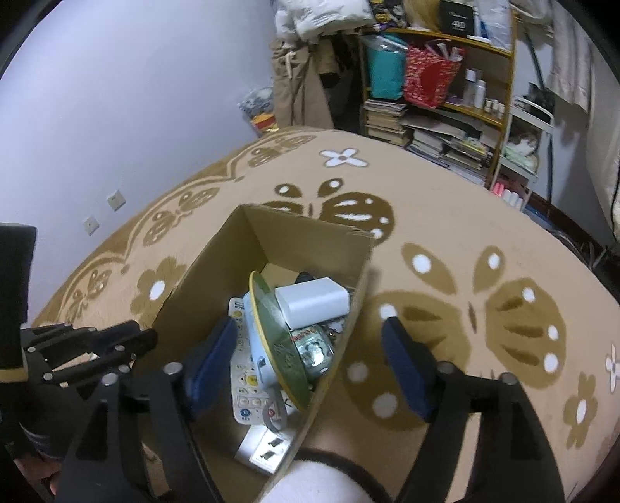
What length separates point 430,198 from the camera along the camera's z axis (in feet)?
1.17

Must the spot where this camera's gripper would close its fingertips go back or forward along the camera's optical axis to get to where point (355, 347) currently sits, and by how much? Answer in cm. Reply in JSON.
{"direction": "forward", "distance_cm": 11.3}

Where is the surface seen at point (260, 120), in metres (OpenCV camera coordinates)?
(-0.255, -0.733, 1.111)

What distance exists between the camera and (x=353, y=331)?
25.3 centimetres

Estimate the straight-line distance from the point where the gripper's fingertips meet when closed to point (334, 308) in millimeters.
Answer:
101

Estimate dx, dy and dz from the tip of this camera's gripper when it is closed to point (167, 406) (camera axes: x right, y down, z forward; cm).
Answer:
(-4.3, 0.8, -7.8)

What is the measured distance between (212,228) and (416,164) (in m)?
0.41

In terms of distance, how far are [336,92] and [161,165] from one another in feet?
3.27

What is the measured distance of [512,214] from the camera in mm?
319

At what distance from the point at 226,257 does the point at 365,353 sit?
178mm

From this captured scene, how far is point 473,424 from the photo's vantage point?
0.16 meters

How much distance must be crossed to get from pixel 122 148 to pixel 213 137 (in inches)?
20.22

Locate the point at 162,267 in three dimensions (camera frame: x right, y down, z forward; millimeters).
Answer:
(-242, 17, 343)

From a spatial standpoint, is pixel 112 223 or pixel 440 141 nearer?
pixel 440 141

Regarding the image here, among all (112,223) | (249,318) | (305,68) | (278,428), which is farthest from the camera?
(112,223)

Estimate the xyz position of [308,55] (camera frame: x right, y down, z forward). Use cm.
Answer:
(-0.2, -94.1, 81.7)

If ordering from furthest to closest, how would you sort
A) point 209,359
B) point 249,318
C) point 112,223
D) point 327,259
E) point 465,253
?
point 112,223
point 465,253
point 327,259
point 249,318
point 209,359

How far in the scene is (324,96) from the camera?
3.257 feet

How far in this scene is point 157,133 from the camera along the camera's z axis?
0.90 metres

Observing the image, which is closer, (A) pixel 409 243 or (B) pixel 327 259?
(B) pixel 327 259

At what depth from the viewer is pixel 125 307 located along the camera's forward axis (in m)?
0.30

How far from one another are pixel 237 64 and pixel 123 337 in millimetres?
1386

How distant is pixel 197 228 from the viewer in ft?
1.27

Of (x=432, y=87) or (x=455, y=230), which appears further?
(x=432, y=87)

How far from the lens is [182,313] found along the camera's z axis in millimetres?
194

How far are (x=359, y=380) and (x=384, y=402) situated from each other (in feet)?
0.12

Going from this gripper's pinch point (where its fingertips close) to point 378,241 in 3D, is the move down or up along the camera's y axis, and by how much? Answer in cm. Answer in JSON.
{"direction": "up", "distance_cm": 5.8}
